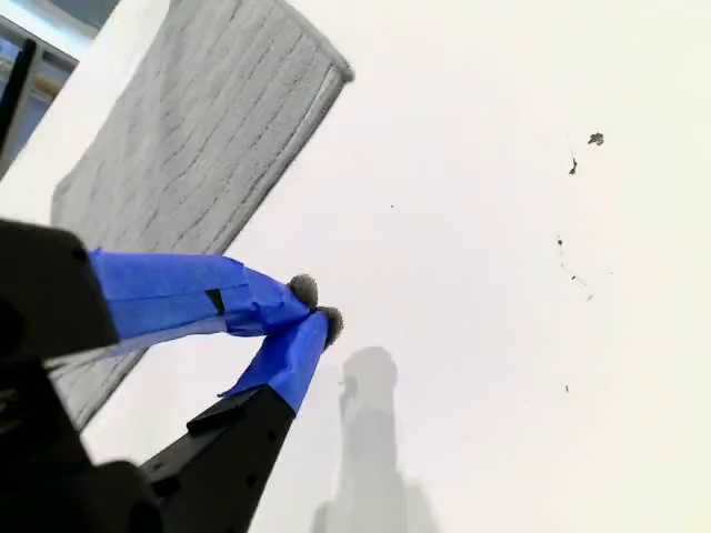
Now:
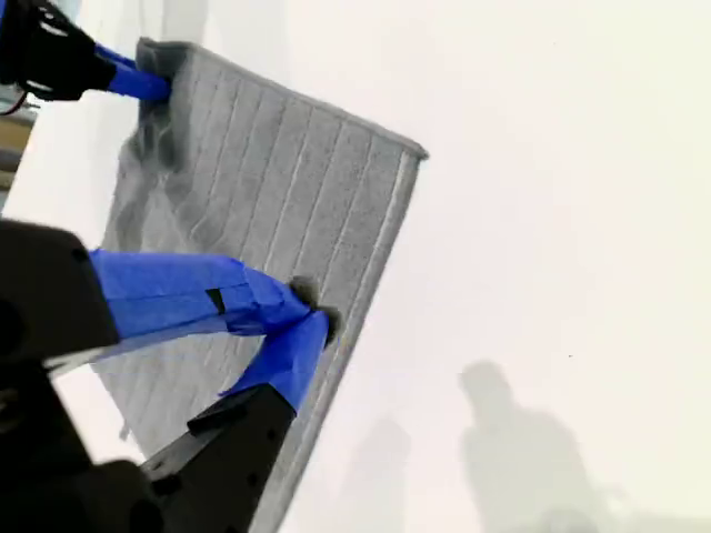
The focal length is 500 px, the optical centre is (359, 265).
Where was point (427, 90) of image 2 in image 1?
out of view
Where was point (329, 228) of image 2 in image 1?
[253, 134]
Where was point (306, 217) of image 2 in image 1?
[241, 124]
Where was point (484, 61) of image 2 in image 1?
out of view
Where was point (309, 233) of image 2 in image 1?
[237, 139]
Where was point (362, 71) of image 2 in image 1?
out of view
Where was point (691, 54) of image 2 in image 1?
out of view
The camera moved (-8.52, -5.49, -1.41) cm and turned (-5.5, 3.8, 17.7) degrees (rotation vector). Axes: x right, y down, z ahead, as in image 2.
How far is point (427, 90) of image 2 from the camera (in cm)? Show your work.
Match in image 1: out of view, so can't triangulate
Estimated depth ≈ 24.9 cm
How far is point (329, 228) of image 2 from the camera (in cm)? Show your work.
Match in image 1: (253, 134)
Lens distortion: small
Corrected for the turn = (253, 134) rotated by (5.5, -3.8, -17.7) degrees = (171, 125)
Parallax in x = 171 − 329 = -158 px
Pixels from centre = 171 − 359 = -188 px
Depth = (focal length × move right − pixels from centre × move ahead) ÷ parallax = (500 × (-8.52) − (-188) × (-1.41)) ÷ (-158) = (-4260 − 265.08) ÷ (-158) = -4525.08 ÷ (-158) = 28.6 cm
